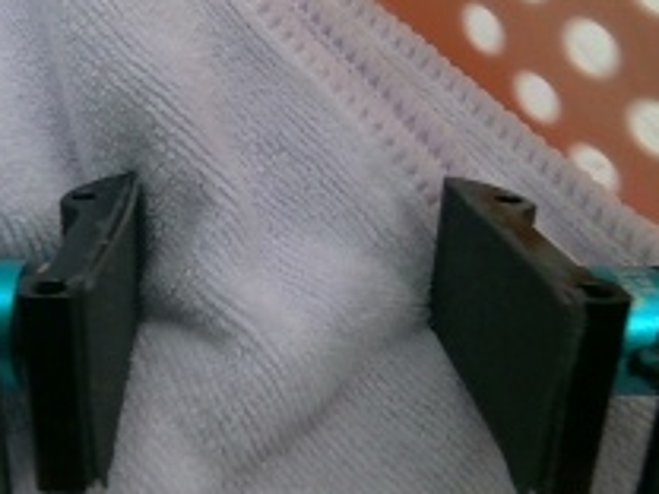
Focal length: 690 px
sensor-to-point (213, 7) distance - 108 mm
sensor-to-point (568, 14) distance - 112 mm
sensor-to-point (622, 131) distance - 117 mm
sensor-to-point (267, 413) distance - 95 mm
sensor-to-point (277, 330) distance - 97 mm
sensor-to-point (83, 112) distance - 95 mm
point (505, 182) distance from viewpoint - 115 mm
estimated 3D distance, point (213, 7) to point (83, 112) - 29 mm
